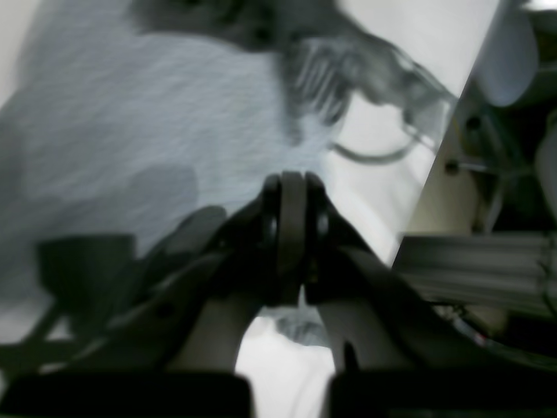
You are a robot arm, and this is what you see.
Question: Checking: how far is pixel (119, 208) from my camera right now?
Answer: ~7.9 in

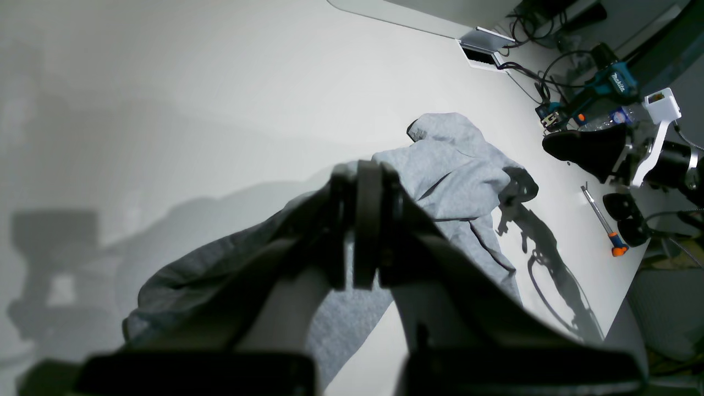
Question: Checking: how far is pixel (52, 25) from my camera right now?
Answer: ~10.5 in

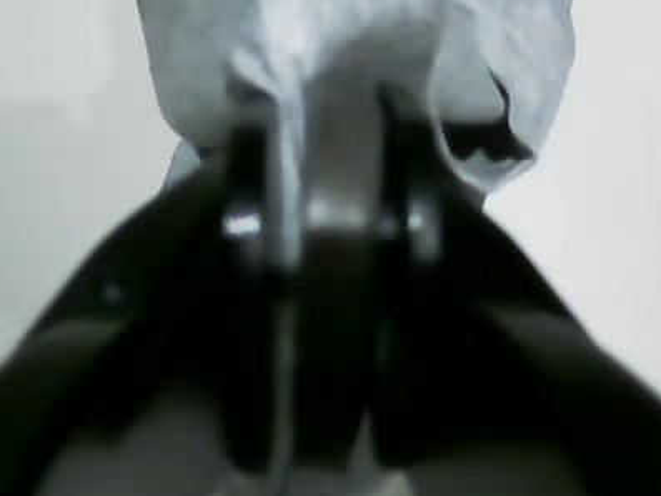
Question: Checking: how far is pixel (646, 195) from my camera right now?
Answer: ~18.7 in

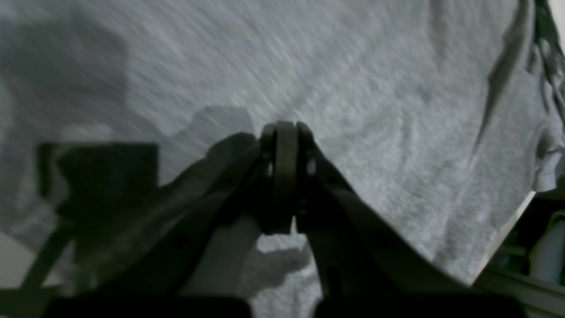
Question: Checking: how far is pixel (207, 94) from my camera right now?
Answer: ~5.4 in

